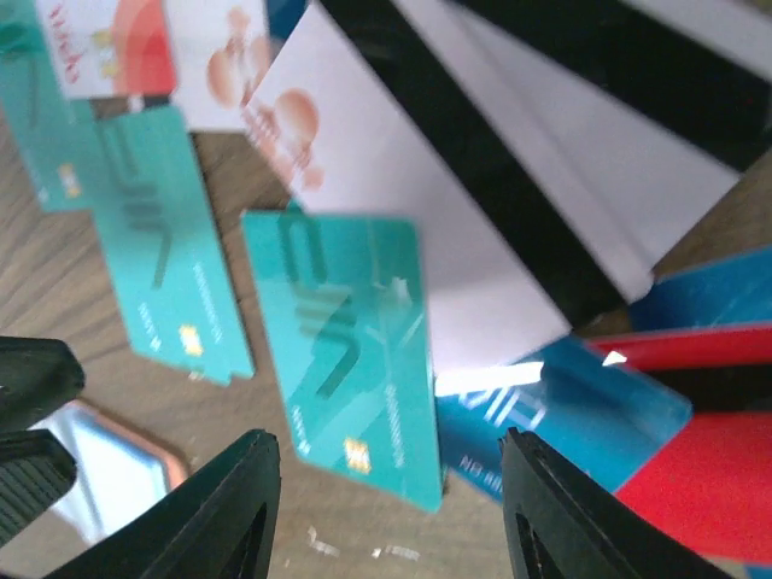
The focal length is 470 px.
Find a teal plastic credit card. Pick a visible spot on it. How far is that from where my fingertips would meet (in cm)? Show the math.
Where the fingertips would meet: pixel (391, 459), depth ≈ 9.5 cm
Teal plastic credit card: pixel (153, 222), depth ≈ 15.0 cm
Forward = object depth - fingertip depth = 15.0 - 9.5 = 5.5 cm
Right of the fingertips ≈ -7.5 cm
Down from the fingertips ≈ -5.6 cm
Total distance = sqrt(forward^2 + right^2 + down^2) = sqrt(5.5^2 + (-7.5)^2 + (-5.6)^2) = 10.9 cm
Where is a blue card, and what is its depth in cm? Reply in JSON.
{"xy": [607, 416], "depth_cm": 9.9}
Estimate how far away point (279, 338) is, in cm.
14.1
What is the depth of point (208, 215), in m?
0.136
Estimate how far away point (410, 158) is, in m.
0.099
